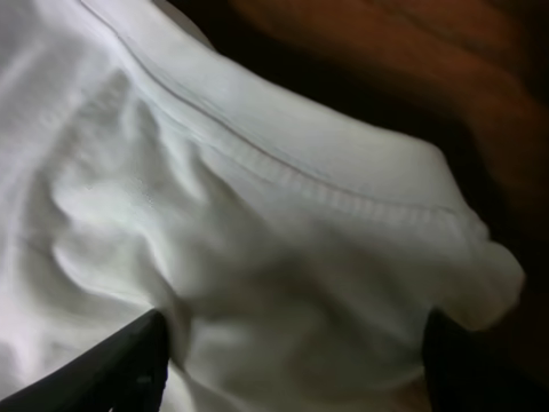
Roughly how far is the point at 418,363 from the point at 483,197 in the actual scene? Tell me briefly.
~2.0 inches

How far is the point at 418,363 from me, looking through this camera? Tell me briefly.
Around 3.9 inches.

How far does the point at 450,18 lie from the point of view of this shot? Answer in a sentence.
It's roughly 4.4 inches from the lens.

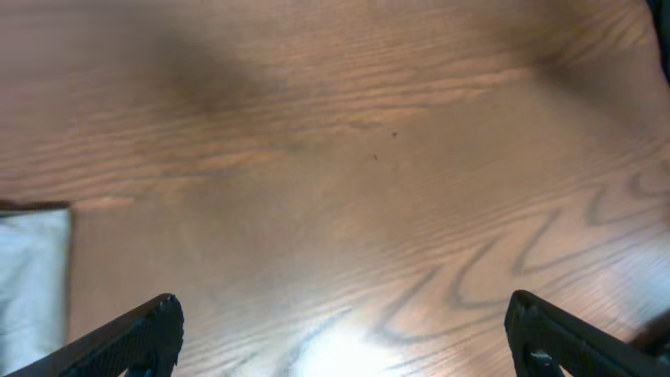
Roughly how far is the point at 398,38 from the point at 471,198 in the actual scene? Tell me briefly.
~8.8 inches

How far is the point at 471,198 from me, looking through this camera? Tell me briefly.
Around 16.6 inches.

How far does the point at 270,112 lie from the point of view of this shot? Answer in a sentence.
It's roughly 14.9 inches from the lens.

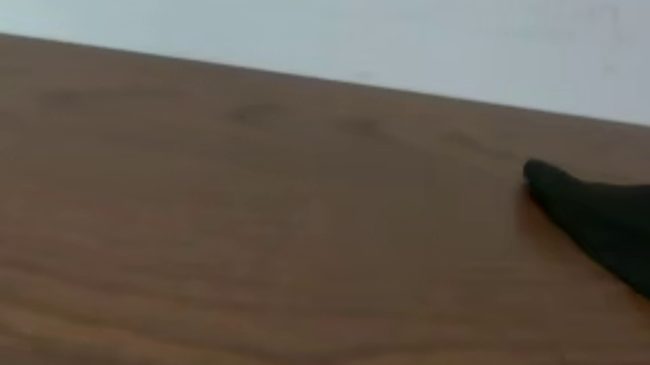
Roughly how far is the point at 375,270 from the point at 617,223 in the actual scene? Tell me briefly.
~6.7 inches

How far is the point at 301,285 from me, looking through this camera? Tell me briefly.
Around 15.4 inches.

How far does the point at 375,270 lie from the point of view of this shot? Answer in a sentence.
It's roughly 16.5 inches from the lens.

